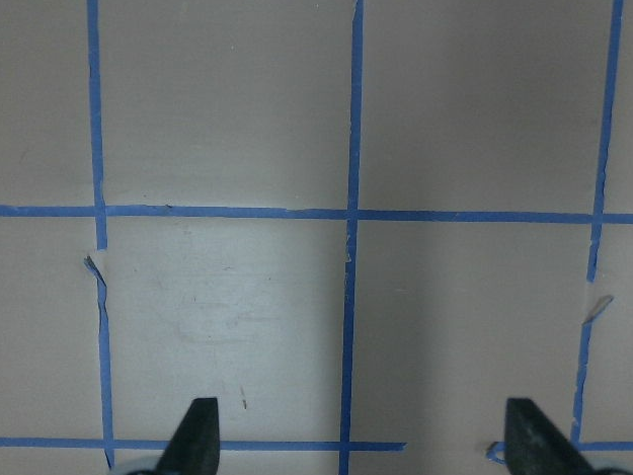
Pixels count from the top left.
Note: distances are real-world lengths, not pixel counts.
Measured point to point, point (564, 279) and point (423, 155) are 19 cm apart.
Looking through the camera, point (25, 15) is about 43 cm away.
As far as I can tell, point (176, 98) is 44 cm from the camera.
